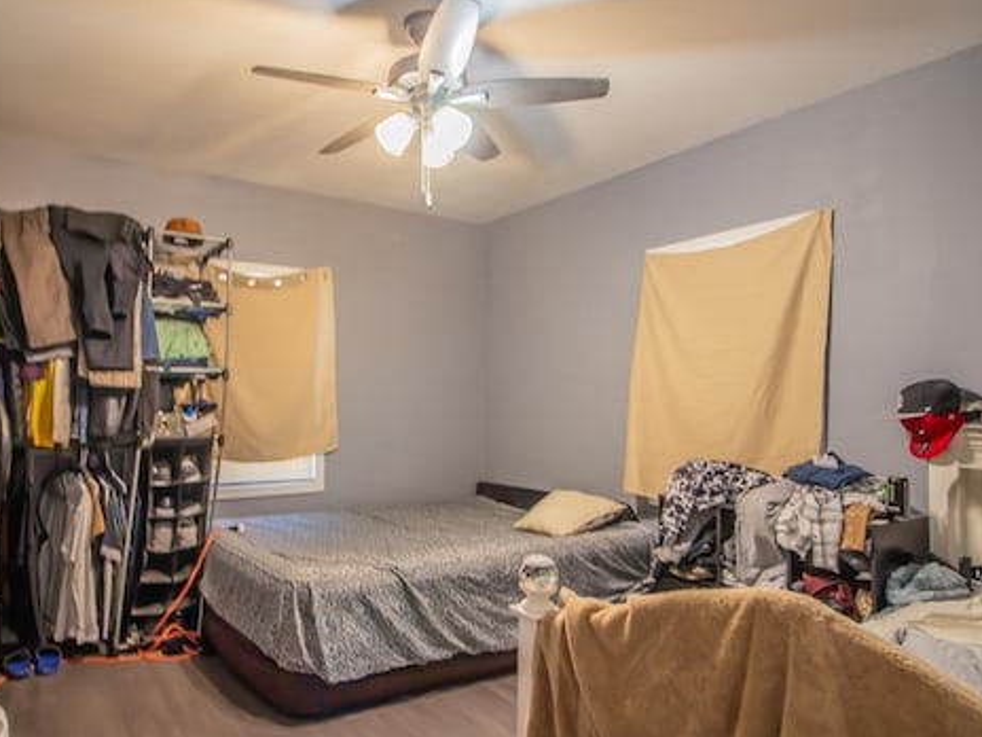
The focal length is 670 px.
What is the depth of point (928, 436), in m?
2.393
